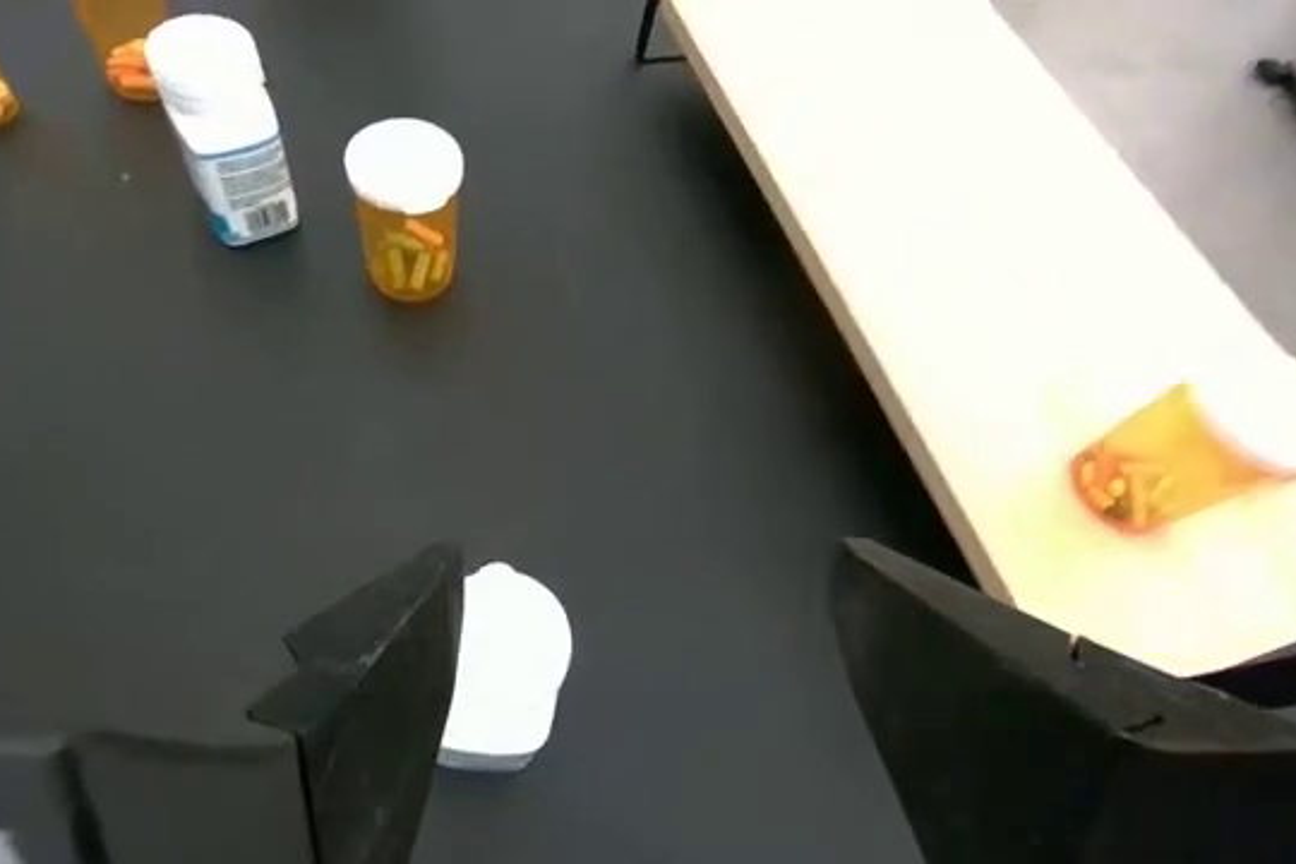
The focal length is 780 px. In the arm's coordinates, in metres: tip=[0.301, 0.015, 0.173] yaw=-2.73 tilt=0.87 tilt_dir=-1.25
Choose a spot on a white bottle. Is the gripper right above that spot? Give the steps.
White bottle: at (502, 668)
Spot straight below the gripper: (544, 745)
Gap right in the image ≈ -0.017 m
Gap up in the image ≈ 0.008 m
Image right, in the arm's axes = (cos(yaw), sin(yaw)) = (cos(-2.73), sin(-2.73)) = (-0.916, -0.400)
Image up, in the arm's axes = (-sin(yaw), cos(yaw)) = (0.400, -0.916)
Move = gap right × image right + gap up × image up = -0.017 × (-0.916, -0.400) + 0.008 × (0.400, -0.916) = (0.019, -0.001) m
New position = tip + move = (0.301, 0.015) + (0.019, -0.001) = (0.320, 0.014) m
Distance to move = √(0.019² + (-0.001)²) = 0.019 m
Lined up (within 0.02 m)? 0.019 < 0.02, so yes
